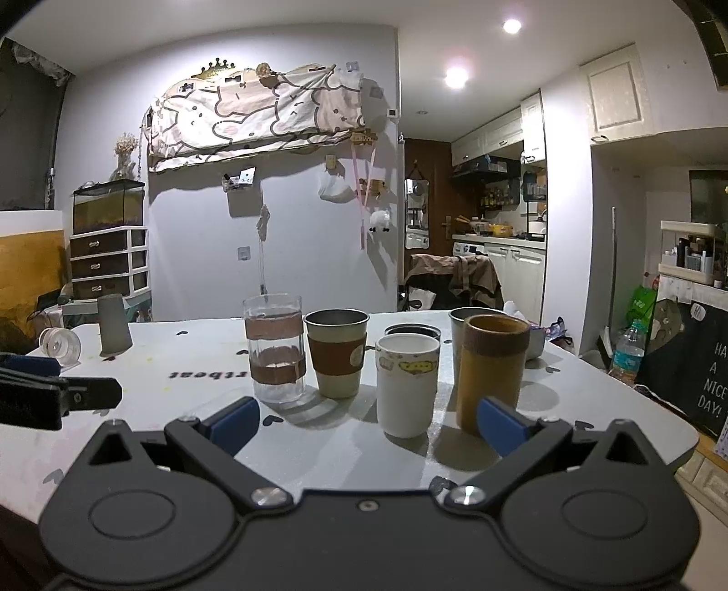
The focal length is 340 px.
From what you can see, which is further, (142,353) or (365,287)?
(365,287)

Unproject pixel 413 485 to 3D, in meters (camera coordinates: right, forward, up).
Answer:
(0.037, 0.270, -0.149)

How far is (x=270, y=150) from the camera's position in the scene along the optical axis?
121.9cm

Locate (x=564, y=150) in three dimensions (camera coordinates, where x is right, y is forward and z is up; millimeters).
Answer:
(1140, 1580, 975)

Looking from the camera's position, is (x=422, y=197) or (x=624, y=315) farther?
(x=422, y=197)

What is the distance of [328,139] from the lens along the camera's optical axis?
124.6cm

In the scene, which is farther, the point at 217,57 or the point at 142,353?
the point at 217,57

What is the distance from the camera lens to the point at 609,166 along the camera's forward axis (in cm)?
139.2

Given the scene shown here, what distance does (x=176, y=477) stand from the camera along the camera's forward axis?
2.15 inches

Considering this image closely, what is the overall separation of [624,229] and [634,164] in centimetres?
41.5

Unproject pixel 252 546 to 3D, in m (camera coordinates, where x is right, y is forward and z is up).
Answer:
(-0.019, 0.043, -0.037)

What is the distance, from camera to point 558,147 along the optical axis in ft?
5.373

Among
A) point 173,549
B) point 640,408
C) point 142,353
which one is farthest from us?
point 142,353

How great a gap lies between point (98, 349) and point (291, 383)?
51.9 cm

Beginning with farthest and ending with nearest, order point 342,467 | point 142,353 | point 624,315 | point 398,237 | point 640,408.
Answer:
1. point 624,315
2. point 398,237
3. point 142,353
4. point 640,408
5. point 342,467

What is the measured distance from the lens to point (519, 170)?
2.811 metres

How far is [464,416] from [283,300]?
0.270 meters

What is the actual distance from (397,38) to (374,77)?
0.278m

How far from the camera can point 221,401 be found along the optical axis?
1.349ft

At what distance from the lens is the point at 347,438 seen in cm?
34.2

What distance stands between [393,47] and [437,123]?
5.635ft

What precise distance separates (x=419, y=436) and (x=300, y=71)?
1.495m

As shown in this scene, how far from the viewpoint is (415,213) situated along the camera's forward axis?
11.642 feet
